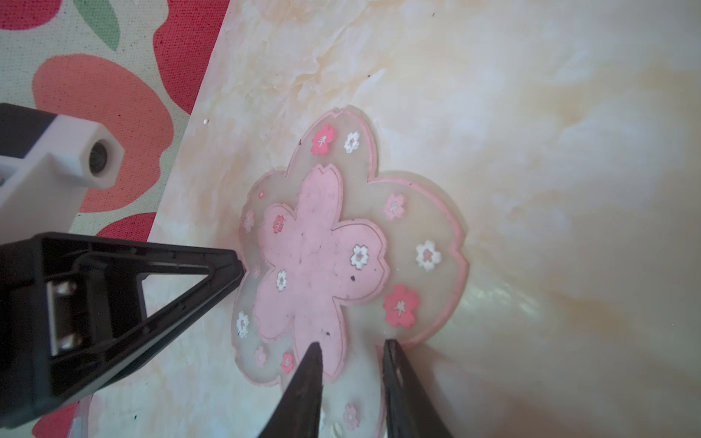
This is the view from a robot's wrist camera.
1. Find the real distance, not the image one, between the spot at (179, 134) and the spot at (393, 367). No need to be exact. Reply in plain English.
Just about 17 in.
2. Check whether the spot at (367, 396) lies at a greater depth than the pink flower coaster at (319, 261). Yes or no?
no
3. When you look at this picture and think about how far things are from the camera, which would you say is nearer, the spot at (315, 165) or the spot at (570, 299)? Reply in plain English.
Going with the spot at (570, 299).
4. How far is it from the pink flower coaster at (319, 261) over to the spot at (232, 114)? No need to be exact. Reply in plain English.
They're about 7 in apart.
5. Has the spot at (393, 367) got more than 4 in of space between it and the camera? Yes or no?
no
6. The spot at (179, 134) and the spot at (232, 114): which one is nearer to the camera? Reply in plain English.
Pretty sure it's the spot at (232, 114).
